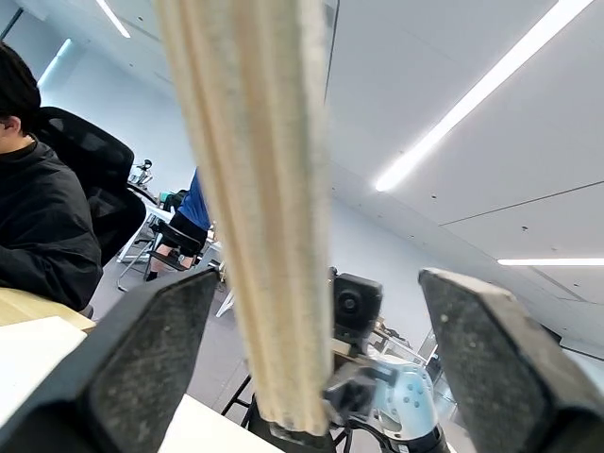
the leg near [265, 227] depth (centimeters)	9.1
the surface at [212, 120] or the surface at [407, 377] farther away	surface at [407, 377]
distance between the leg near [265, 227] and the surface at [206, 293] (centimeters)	2.7
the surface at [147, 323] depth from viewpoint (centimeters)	6.1
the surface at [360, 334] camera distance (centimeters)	25.4
